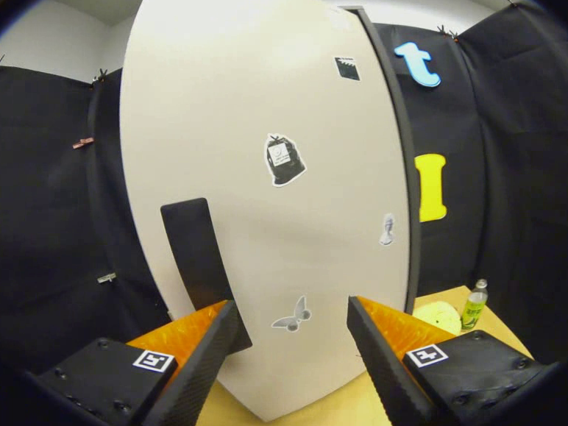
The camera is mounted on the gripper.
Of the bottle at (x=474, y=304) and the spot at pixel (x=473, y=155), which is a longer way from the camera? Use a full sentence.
Between the bottle at (x=474, y=304) and the spot at pixel (x=473, y=155), the more distant from the lens is the spot at pixel (x=473, y=155).
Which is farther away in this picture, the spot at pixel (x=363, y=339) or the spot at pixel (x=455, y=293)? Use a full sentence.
Between the spot at pixel (x=363, y=339) and the spot at pixel (x=455, y=293), the object deeper in the scene is the spot at pixel (x=455, y=293).
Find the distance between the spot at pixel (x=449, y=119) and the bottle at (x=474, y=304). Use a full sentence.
The vector from the spot at pixel (x=449, y=119) to the bottle at (x=474, y=304) has a length of 84.3 centimeters.
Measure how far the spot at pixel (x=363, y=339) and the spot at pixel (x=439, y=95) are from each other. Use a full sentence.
The spot at pixel (x=363, y=339) and the spot at pixel (x=439, y=95) are 112.7 centimeters apart.
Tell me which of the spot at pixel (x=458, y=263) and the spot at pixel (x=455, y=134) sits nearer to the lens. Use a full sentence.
In the comparison between the spot at pixel (x=458, y=263) and the spot at pixel (x=455, y=134), the closer to the camera is the spot at pixel (x=455, y=134).
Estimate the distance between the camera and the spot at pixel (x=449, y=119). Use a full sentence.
The depth at the spot at pixel (x=449, y=119) is 78.8 centimeters.
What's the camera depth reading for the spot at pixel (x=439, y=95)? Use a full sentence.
The depth of the spot at pixel (x=439, y=95) is 76.8 centimeters.
